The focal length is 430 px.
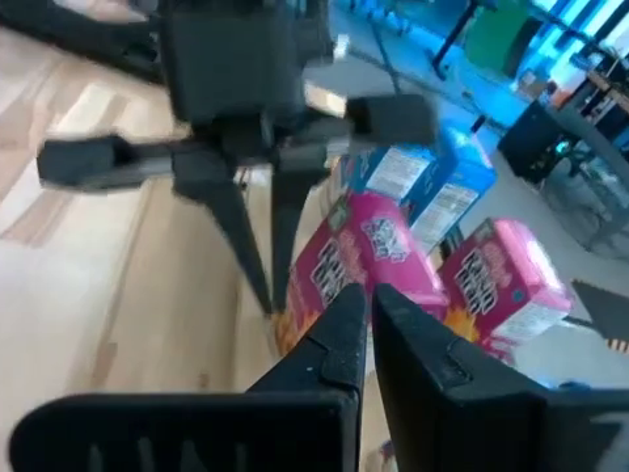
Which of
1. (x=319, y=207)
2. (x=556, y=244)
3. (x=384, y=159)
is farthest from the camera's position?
(x=556, y=244)

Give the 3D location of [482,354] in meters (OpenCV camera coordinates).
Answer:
(0.027, 0.019, 0.068)

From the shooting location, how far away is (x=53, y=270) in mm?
317

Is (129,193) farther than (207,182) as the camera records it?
Yes

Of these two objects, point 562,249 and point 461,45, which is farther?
point 461,45

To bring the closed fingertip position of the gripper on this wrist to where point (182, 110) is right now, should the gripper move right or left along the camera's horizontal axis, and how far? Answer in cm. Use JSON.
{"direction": "left", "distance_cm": 6.1}

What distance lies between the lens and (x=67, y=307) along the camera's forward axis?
0.304 metres

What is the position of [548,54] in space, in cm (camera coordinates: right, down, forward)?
(215.8, -167.4, 377.9)

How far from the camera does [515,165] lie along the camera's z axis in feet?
10.306

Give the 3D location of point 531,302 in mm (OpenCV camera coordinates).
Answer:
(133, 41, 255)

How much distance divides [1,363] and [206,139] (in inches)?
7.68

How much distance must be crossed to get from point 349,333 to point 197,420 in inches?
1.75

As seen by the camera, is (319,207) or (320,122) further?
(319,207)

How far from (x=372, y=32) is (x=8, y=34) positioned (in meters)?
3.956

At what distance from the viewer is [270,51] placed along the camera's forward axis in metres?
0.145

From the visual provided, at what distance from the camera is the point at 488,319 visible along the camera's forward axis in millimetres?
279

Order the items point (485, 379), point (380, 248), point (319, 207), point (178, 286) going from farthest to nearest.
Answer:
point (319, 207), point (178, 286), point (380, 248), point (485, 379)

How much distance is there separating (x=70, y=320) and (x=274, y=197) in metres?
0.190

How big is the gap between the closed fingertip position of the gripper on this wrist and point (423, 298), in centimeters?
10.4

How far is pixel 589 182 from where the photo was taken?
3.137m

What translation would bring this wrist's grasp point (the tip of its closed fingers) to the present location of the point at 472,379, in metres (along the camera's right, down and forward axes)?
(0.007, 0.003, -0.049)

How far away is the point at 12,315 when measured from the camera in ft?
0.935

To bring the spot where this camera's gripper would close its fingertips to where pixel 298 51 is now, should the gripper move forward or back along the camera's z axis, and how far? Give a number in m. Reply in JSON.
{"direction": "forward", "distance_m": 0.043}

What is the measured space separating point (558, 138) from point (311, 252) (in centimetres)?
323.2

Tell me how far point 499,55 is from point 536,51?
12.65 inches

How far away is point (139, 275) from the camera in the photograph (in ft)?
1.129

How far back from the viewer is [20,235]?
325 millimetres
